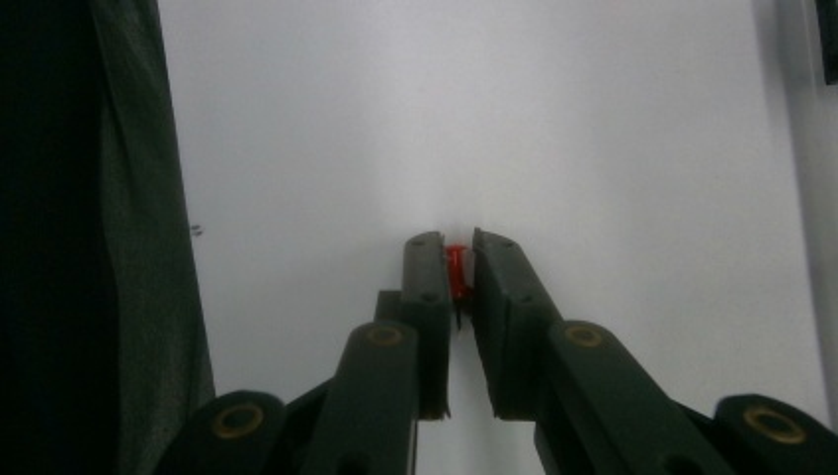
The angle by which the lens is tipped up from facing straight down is 2 deg.
